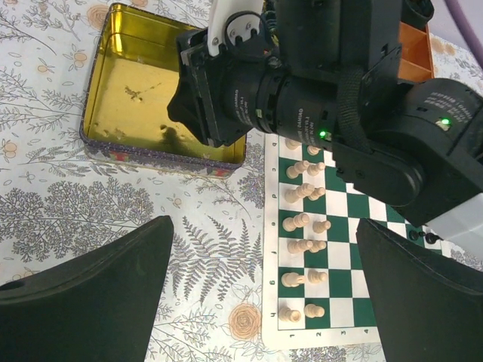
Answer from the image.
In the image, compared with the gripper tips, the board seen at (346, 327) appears lower.
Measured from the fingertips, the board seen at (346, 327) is 34 cm away.
